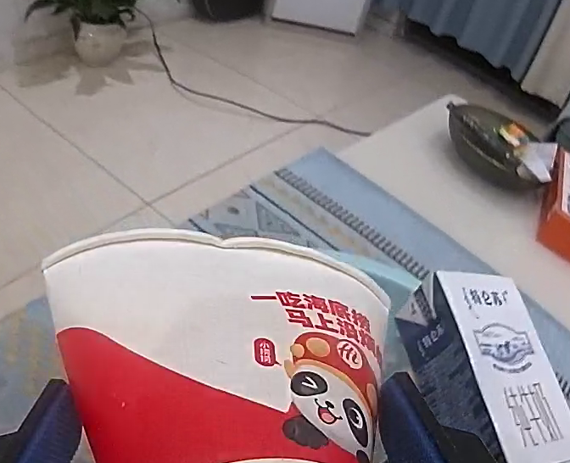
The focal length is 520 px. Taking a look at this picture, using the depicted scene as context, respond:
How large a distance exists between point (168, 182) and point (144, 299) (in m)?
1.289

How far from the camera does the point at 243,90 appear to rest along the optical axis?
182.2cm

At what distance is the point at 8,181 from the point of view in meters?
1.210

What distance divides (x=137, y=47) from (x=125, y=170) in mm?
800

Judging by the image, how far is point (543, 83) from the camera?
2.215 m

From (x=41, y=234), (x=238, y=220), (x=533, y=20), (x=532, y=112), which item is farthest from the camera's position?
(x=532, y=112)

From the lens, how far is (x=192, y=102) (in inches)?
66.06

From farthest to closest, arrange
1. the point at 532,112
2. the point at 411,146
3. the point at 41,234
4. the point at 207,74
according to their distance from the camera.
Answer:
1. the point at 532,112
2. the point at 207,74
3. the point at 41,234
4. the point at 411,146

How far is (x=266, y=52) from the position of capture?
2.119 m

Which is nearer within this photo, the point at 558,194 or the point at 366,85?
the point at 558,194

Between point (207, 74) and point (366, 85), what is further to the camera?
point (366, 85)

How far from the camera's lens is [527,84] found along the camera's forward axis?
2.261m

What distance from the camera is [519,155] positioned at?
0.975m

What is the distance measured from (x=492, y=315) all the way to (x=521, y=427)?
55 millimetres

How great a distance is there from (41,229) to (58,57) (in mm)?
905

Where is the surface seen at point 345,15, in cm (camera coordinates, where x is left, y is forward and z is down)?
(-30.8, 236.0, -103.7)

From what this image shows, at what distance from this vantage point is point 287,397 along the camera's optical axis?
92 millimetres

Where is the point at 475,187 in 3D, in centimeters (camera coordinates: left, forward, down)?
(-36.3, 94.6, -8.4)

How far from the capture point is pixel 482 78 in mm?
2528

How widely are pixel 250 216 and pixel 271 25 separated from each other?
188.1 cm

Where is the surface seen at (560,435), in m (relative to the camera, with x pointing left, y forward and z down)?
(-0.115, 0.181, 0.081)

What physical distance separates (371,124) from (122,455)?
6.153 ft

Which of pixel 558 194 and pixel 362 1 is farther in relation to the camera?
pixel 362 1
